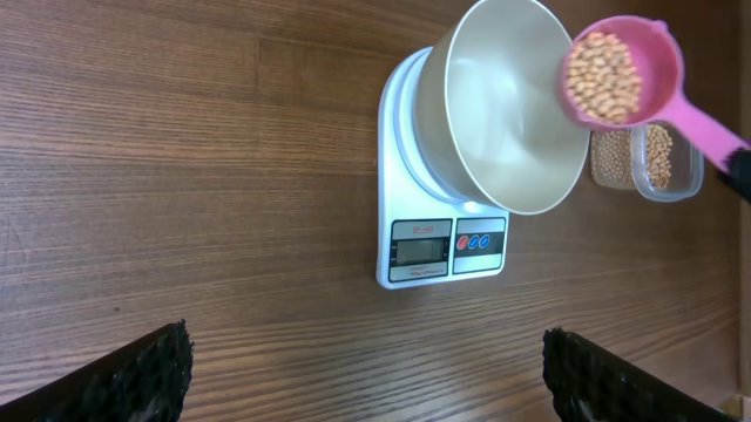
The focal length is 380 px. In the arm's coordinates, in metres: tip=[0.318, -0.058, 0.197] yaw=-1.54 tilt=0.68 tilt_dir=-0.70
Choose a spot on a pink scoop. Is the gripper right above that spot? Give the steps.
Pink scoop: at (665, 106)
Where the gripper would land: (238, 264)
Gap right in the image ≈ 0.226 m
Gap up in the image ≈ 0.106 m
Image right, in the arm's axes = (cos(yaw), sin(yaw)) = (cos(-1.54), sin(-1.54)) = (0.031, -1.000)
Image up, in the arm's axes = (-sin(yaw), cos(yaw)) = (1.000, 0.031)
Move = gap right * image right + gap up * image up = 0.226 * (0.031, -1.000) + 0.106 * (1.000, 0.031) = (0.113, -0.223) m
New position = tip + move = (0.318, -0.058) + (0.113, -0.223) = (0.431, -0.281) m
Length of the move = sqrt(0.113^2 + (-0.223)^2) = 0.250 m
Lined up (within 0.02 m)? 0.250 >= 0.02, so no
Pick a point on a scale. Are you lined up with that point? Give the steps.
Scale: at (441, 232)
Where the gripper would land: (238, 264)
Gap right in the image ≈ 0.176 m
Gap up in the image ≈ 0.024 m
Image right, in the arm's axes = (cos(yaw), sin(yaw)) = (cos(-1.54), sin(-1.54)) = (0.031, -1.000)
Image up, in the arm's axes = (-sin(yaw), cos(yaw)) = (1.000, 0.031)
Move = gap right * image right + gap up * image up = 0.176 * (0.031, -1.000) + 0.024 * (1.000, 0.031) = (0.029, -0.175) m
New position = tip + move = (0.318, -0.058) + (0.029, -0.175) = (0.347, -0.233) m
Length of the move = sqrt(0.029^2 + (-0.175)^2) = 0.177 m
Lined up (within 0.02 m)? 0.177 >= 0.02, so no
